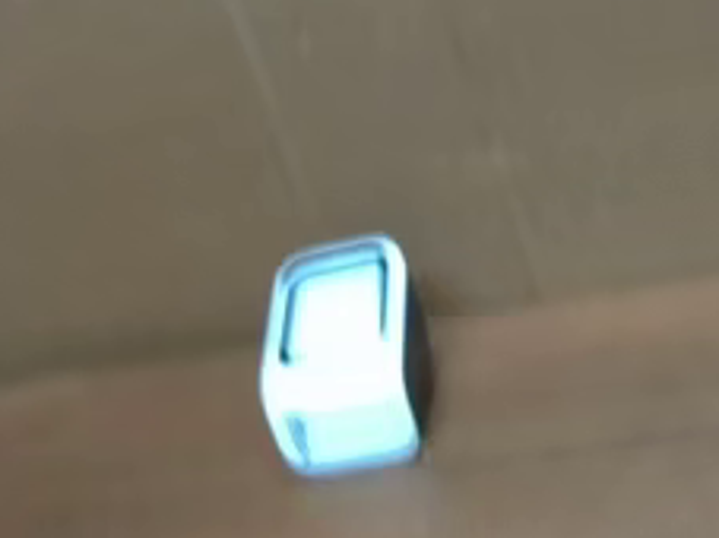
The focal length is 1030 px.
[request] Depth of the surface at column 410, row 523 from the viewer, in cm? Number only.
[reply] 56.8
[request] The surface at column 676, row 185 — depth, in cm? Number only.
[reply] 64.7
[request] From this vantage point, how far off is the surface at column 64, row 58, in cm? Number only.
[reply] 73.0
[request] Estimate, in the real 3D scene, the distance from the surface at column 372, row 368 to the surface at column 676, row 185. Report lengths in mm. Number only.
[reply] 229
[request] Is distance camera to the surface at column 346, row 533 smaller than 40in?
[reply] yes
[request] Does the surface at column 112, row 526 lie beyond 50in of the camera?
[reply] no
